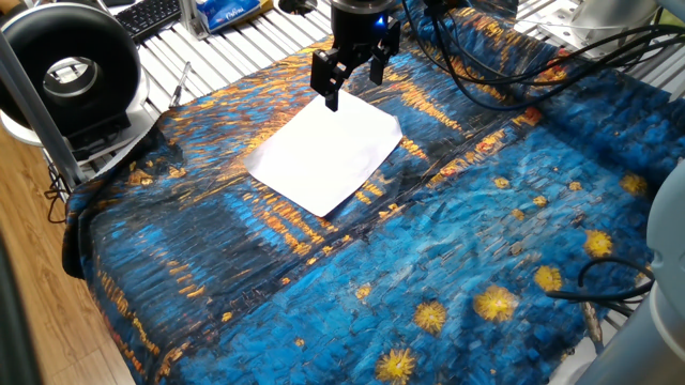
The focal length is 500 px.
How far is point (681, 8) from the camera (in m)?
0.349
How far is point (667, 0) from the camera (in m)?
0.356
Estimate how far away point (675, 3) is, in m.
0.351
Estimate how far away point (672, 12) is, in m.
0.363
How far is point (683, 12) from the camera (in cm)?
35.0
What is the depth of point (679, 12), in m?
0.355
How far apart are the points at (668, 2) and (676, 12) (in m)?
0.009
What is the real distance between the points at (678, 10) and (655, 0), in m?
0.022
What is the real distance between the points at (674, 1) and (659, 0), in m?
0.015
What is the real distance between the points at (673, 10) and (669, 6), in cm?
0.4
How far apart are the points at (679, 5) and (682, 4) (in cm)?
0.3
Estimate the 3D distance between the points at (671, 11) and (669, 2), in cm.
1.0
